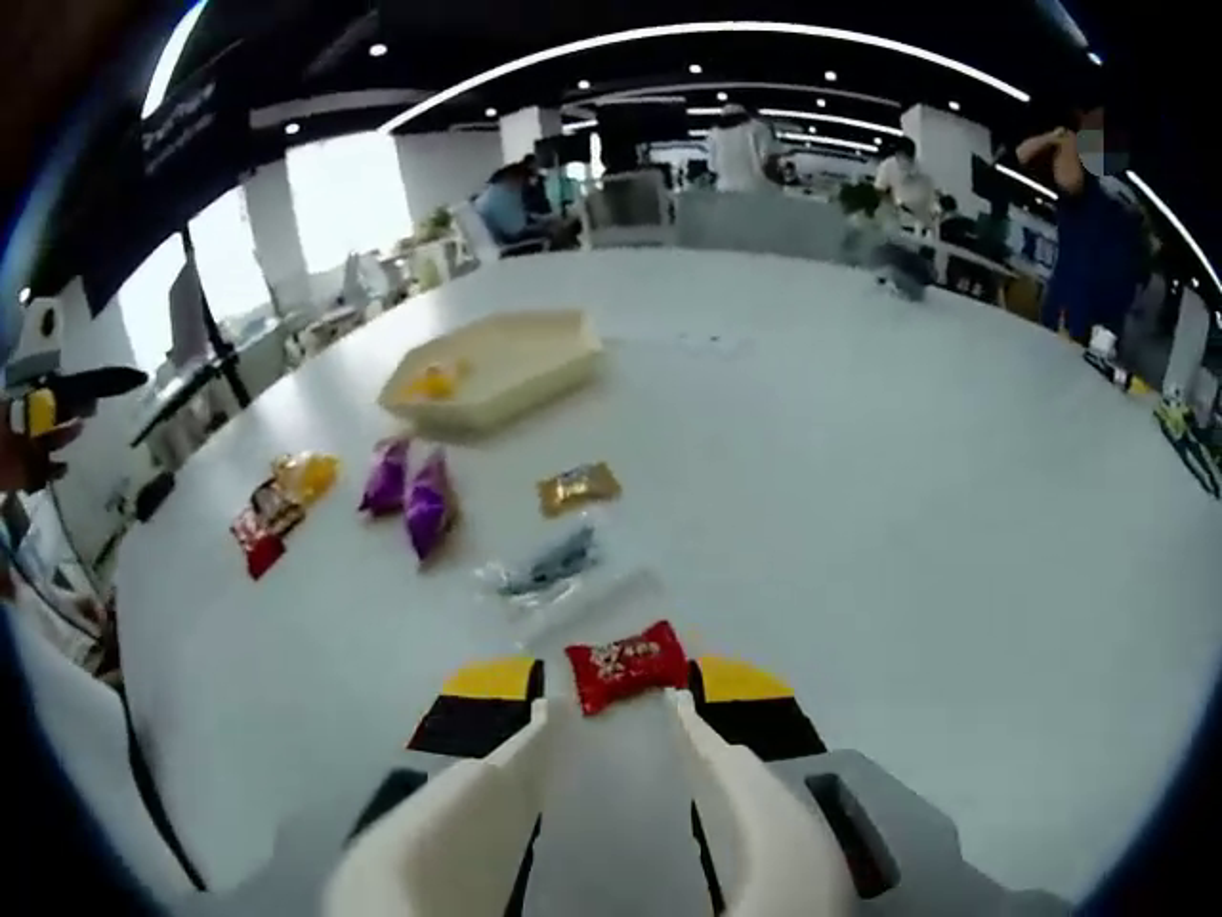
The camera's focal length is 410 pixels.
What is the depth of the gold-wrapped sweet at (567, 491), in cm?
23.4
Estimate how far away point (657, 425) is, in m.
0.276
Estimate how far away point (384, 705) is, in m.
0.135
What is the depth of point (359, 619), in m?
0.171
